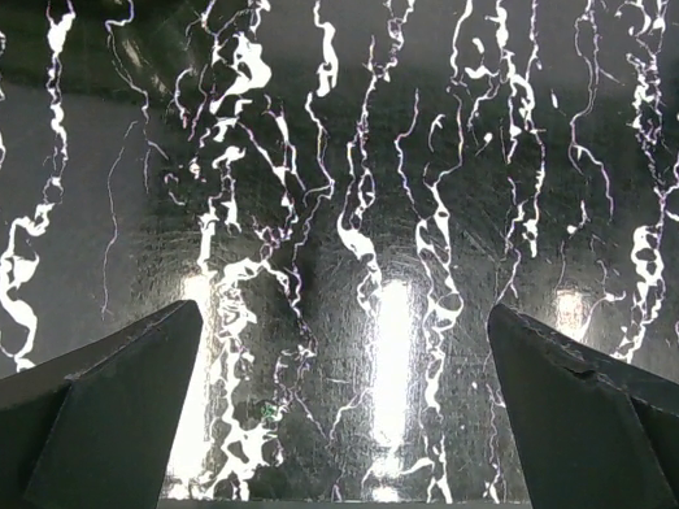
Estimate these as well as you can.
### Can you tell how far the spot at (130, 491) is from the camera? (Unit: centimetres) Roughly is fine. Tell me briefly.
From the viewpoint of this photo, the spot at (130, 491) is 11 centimetres away.

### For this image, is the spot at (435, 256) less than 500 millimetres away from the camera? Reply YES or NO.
YES

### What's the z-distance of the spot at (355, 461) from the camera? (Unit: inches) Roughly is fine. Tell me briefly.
Along the camera's viewing axis, the spot at (355, 461) is 13 inches out.

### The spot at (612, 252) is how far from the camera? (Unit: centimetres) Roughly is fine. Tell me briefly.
The spot at (612, 252) lies at roughly 37 centimetres from the camera.

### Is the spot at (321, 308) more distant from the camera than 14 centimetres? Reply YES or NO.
YES

